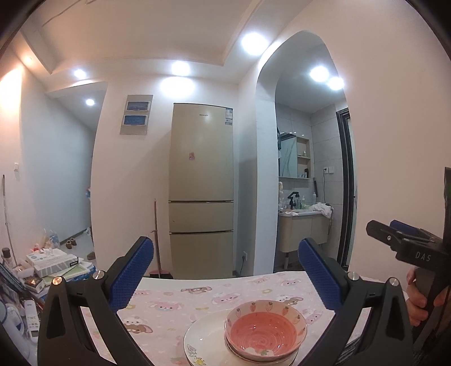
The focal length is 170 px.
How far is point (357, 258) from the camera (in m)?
0.575
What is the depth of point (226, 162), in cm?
142.2
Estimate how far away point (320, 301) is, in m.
0.365
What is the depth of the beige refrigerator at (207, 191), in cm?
137.1
